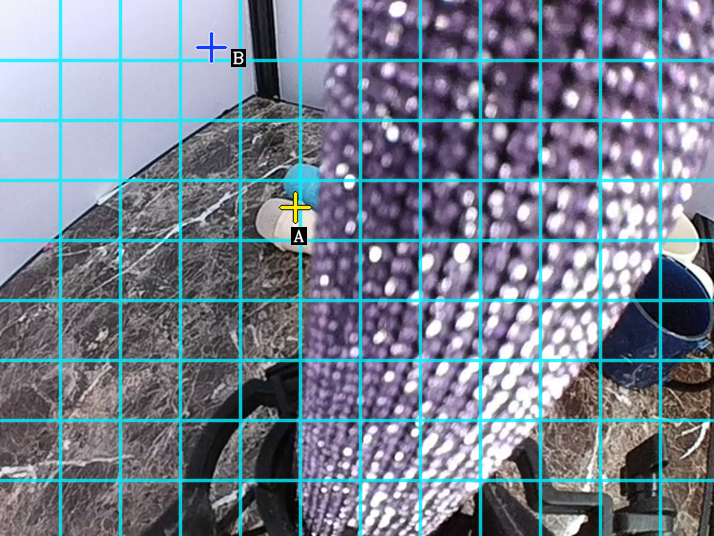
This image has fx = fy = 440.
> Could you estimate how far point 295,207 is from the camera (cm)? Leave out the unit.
40.6
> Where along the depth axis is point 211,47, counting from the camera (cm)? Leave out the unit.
59.4
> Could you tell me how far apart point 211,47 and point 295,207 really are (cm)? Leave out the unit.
37.6
